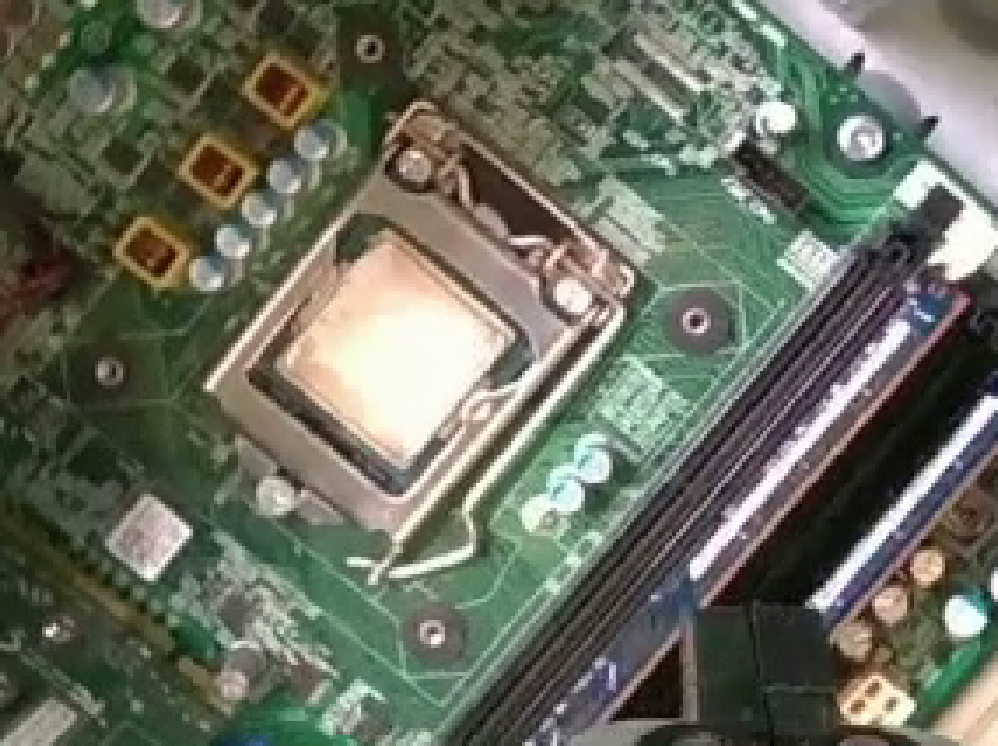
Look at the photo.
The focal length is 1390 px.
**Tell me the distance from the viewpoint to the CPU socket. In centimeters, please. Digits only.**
24.4

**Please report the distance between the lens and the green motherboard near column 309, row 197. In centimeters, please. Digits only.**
24.5

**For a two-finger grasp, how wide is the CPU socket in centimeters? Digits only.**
6.7

